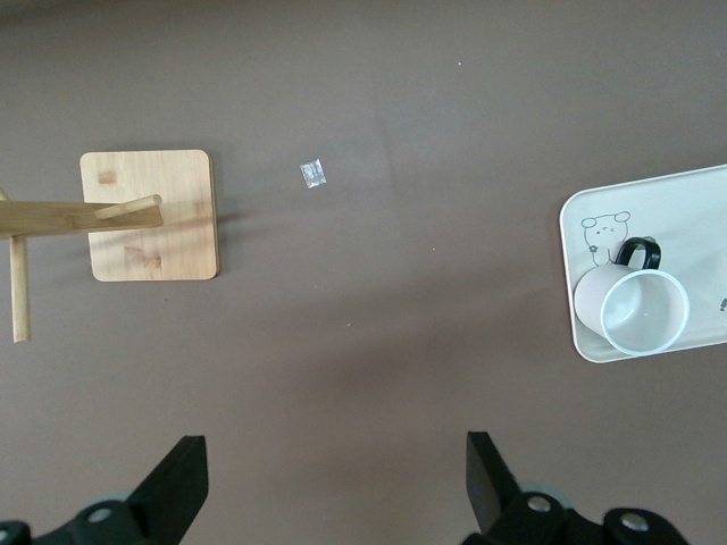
Q1. What is the Euclidean distance between the surface at (208, 279) and the cup at (636, 313), in cm? A rough figure will do.
A1. 54

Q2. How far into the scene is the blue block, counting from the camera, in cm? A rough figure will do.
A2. blue block not found

Q3. camera to the surface at (145, 351) distance pls
Use cm. A rough figure will do.
A3. 58

